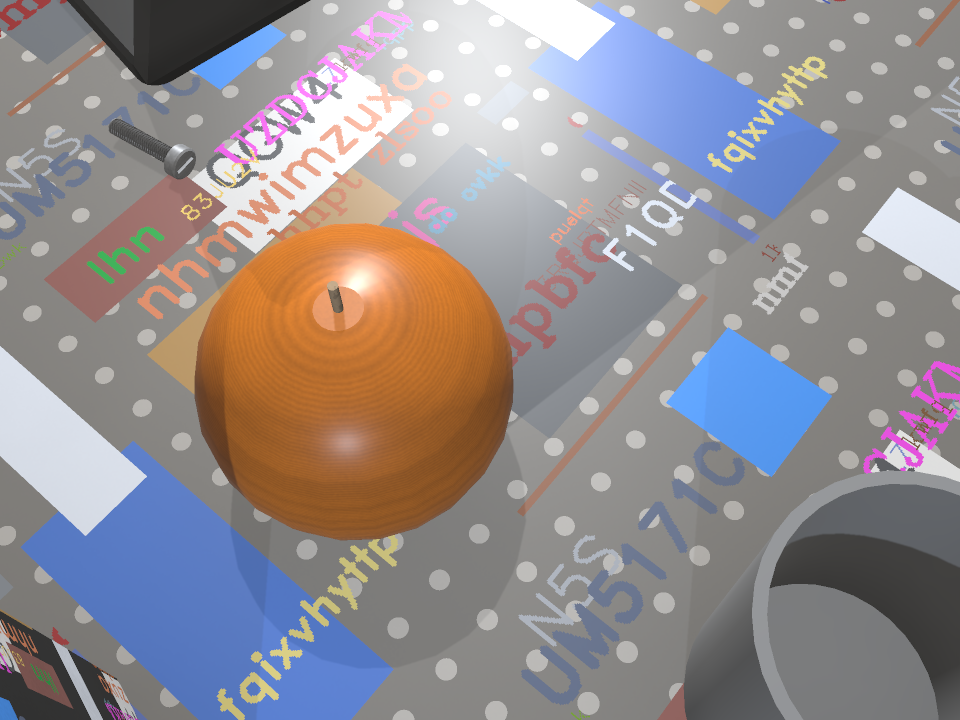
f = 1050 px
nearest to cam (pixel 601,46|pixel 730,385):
pixel 730,385
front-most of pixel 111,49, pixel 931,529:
pixel 931,529
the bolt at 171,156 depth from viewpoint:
34.9 cm
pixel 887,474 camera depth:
22.0 cm
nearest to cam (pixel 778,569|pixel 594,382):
pixel 778,569
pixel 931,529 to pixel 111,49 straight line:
31.6 cm
